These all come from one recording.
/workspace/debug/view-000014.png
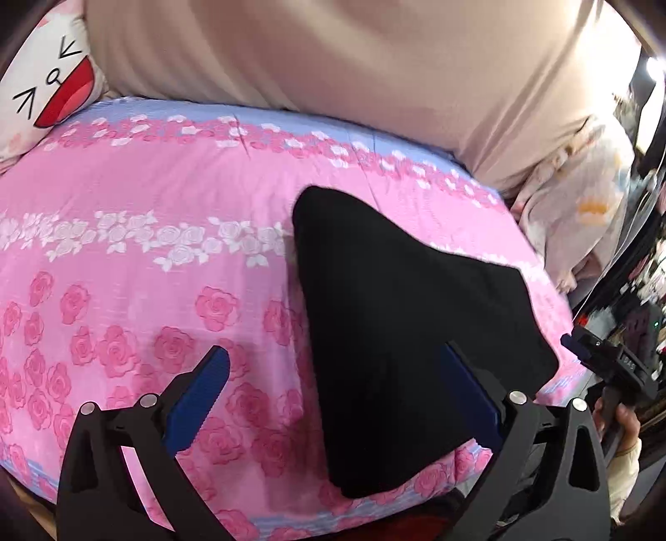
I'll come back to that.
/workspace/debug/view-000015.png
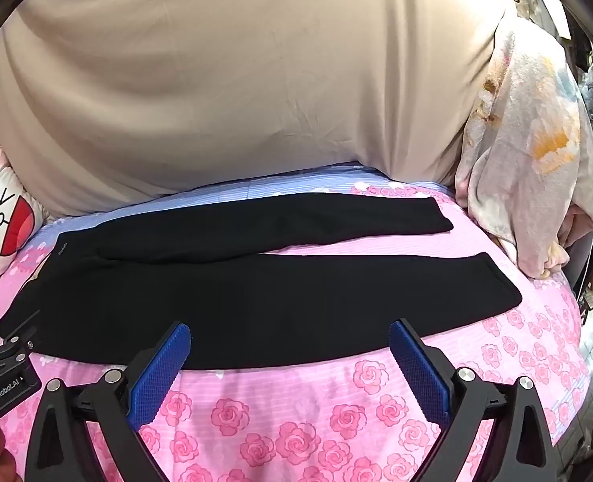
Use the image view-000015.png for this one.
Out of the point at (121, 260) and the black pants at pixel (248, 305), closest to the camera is the black pants at pixel (248, 305).
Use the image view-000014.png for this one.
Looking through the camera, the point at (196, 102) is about 0.433 m away.
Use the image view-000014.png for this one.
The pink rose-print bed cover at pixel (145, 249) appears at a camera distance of 0.196 m.
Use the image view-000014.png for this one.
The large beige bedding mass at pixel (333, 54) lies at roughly 0.341 m from the camera.
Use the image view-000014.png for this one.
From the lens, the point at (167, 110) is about 0.380 m away.
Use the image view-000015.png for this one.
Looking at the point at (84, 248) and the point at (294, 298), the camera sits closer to the point at (294, 298).
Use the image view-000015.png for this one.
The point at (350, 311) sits 0.291 m from the camera.
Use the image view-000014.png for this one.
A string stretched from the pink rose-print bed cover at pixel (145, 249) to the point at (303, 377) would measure 0.185 m.
